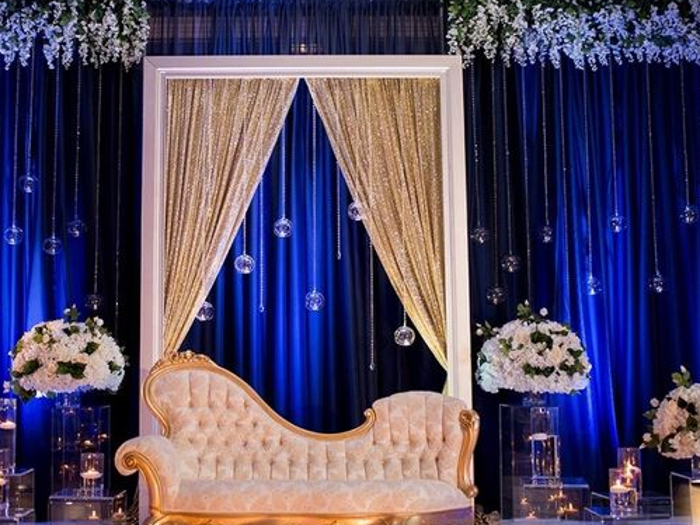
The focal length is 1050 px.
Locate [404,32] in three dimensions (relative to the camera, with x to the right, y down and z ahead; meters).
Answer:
(0.40, -1.67, 7.69)

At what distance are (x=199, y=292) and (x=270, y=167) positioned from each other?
1.06 metres

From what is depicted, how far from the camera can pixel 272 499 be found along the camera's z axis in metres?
5.31

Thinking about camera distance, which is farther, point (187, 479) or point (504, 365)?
point (504, 365)

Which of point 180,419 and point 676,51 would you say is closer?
point 180,419

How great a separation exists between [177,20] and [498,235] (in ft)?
9.16

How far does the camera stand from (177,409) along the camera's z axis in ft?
19.3

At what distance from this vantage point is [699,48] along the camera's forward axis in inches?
299

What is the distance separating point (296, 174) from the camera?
24.6ft

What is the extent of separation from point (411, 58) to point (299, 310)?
75.4 inches

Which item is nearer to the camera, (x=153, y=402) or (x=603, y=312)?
(x=153, y=402)

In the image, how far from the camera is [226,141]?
7.30 meters

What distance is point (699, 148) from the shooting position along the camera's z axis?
25.3ft

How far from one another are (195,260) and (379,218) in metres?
1.30

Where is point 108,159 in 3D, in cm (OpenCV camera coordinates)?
(-173, -74, 748)

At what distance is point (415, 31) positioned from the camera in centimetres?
770

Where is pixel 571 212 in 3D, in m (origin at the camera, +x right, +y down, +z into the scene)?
(1.58, -0.35, 7.58)

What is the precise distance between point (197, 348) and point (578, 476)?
280 cm

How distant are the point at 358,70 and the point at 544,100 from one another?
4.60ft

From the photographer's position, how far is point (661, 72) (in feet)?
25.6

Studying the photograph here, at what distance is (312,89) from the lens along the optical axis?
7370 millimetres
